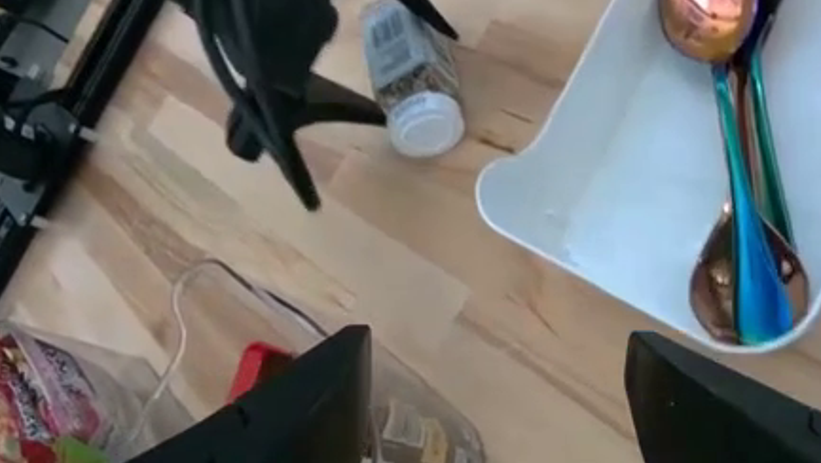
Operator: Seen from the camera, which direction should I sweep my arm to get from the spice jar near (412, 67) over to the handle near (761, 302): right or left?
Robot: right
Operator: If the robot was trying to centre the handle, did its aim overshoot to the left?
Robot: yes
Operator: If depth keying removed only the more distant of the spice jar and the handle, would the handle disappear from the picture?
Robot: no
Operator: After mirroring the image left-to-right, which would appear higher, the handle or the spice jar?
Robot: the spice jar
